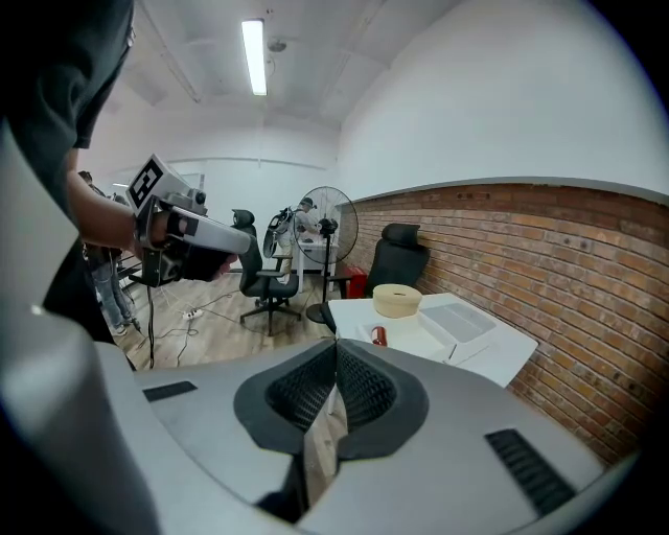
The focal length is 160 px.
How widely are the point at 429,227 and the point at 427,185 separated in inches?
12.23

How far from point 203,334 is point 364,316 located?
1630 mm

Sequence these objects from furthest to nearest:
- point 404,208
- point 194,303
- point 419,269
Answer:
point 194,303 → point 404,208 → point 419,269

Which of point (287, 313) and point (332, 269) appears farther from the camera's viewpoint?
point (332, 269)

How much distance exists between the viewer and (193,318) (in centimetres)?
141.3

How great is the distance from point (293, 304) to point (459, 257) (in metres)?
1.927

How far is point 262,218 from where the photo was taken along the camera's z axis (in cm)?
278.1

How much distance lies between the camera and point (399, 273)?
46.14 inches

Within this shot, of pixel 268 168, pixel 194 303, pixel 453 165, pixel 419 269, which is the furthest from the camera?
pixel 268 168

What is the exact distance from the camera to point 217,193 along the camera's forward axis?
2.433m

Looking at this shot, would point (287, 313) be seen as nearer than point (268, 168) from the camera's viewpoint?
Yes

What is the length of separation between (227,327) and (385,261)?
1.706 m

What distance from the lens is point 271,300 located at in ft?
5.507

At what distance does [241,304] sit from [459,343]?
7.288ft

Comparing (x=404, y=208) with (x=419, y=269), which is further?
(x=404, y=208)

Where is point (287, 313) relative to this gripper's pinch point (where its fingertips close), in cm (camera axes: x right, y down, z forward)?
(-57.7, 54.4, 173.4)

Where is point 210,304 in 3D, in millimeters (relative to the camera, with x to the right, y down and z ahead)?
(-1649, 523, 1745)

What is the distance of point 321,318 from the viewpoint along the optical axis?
1.746 m

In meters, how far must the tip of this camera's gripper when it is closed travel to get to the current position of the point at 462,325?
0.539

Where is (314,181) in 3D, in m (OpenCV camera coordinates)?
(-0.430, -1.634, 2.882)

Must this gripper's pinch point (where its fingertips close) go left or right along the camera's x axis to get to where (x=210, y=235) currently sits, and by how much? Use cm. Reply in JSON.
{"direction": "left", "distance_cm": 13.2}

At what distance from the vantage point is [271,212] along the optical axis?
9.189 feet

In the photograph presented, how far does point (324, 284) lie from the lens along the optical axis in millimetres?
1829

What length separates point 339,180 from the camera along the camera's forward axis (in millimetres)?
2781

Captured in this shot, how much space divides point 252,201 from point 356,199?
77.47 inches

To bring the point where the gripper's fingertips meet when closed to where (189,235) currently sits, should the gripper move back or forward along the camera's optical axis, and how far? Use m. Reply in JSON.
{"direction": "forward", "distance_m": 0.035}

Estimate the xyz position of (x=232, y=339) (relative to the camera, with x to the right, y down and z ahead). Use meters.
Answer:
(-0.994, 0.713, 1.291)
